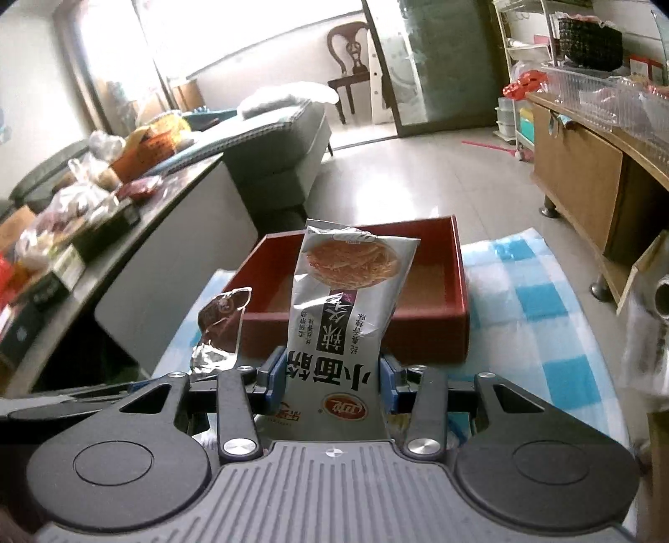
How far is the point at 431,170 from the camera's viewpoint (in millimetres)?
1261

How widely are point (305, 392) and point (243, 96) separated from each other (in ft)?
11.067

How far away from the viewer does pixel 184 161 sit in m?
0.904

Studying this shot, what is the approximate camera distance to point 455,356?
0.915 ft

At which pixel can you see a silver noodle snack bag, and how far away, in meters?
[347, 309], 0.127 meters

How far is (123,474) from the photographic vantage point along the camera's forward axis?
0.040 metres

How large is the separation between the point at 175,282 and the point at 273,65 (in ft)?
9.380

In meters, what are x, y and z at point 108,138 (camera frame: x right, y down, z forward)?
(-0.953, -0.609, 0.952)

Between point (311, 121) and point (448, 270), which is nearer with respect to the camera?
point (448, 270)

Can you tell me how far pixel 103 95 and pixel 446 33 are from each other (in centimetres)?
252.5

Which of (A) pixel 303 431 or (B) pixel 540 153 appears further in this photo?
(B) pixel 540 153

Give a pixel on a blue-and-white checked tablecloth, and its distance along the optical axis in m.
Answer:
(540, 300), 0.308 m

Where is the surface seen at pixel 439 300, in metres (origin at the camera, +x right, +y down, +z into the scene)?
(0.125, 0.022, 0.359)

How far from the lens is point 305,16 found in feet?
6.922

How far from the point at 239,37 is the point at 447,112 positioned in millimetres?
2246

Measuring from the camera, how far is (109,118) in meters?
1.741

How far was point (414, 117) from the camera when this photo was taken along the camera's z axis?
169.7cm

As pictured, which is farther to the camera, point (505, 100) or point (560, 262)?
point (505, 100)

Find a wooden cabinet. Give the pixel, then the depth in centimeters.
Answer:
(586, 183), 49.0 centimeters

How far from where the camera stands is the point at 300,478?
4.8 centimetres
